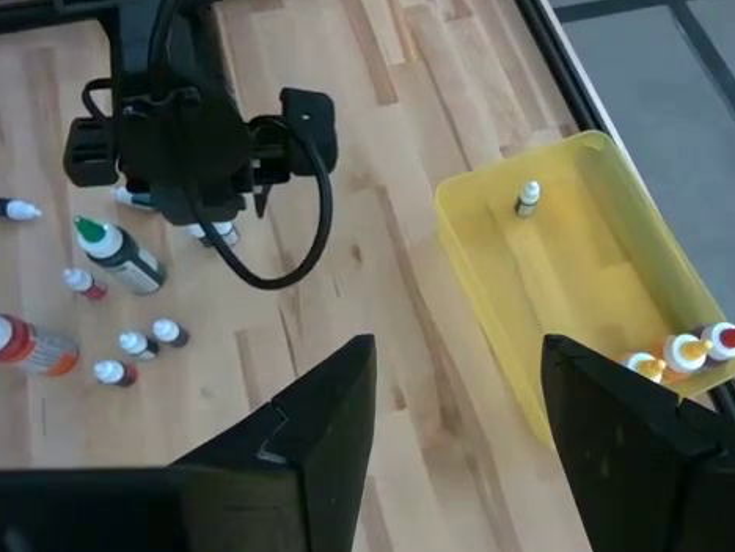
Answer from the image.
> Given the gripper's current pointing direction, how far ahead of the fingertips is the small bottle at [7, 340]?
Roughly 233 millimeters.
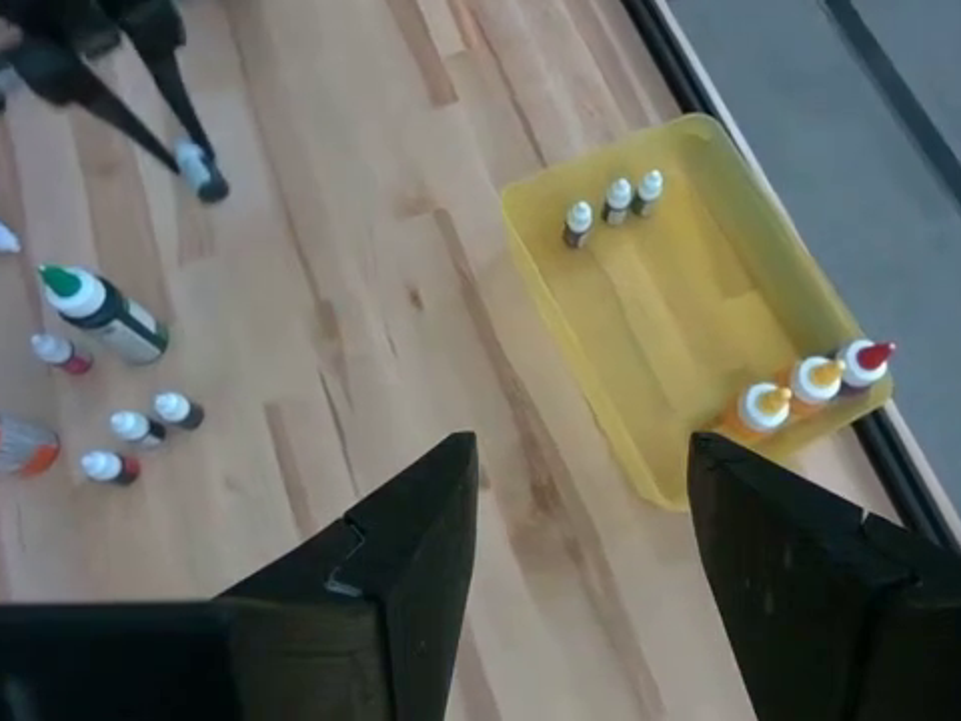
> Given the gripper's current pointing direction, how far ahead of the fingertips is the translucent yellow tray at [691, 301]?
Roughly 405 millimeters.
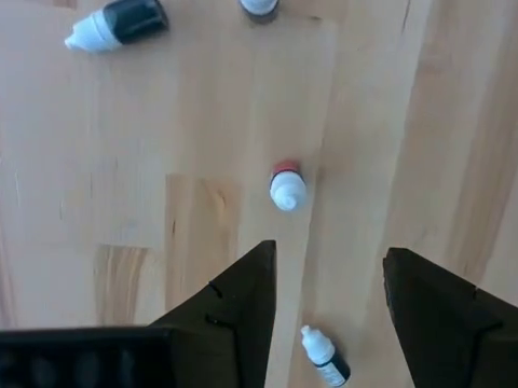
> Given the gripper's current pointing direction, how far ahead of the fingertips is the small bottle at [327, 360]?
Roughly 82 millimeters.
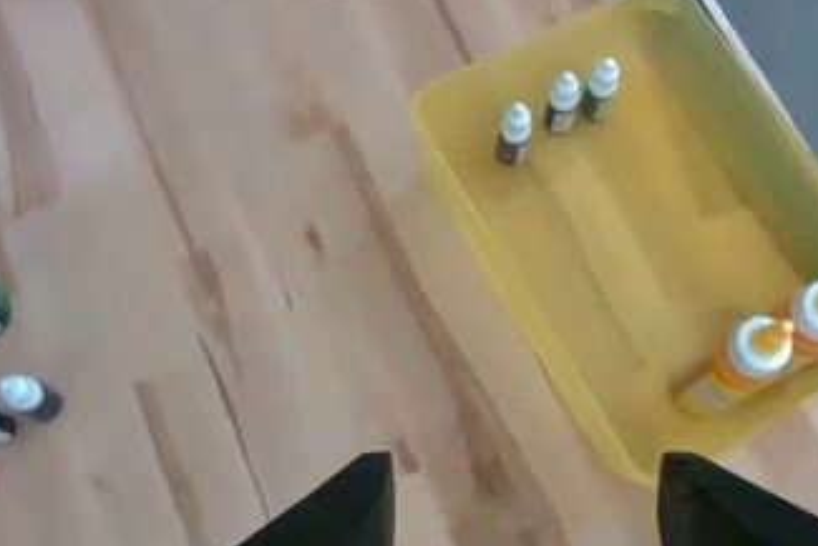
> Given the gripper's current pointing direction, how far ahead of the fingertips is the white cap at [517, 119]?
Roughly 404 millimeters.
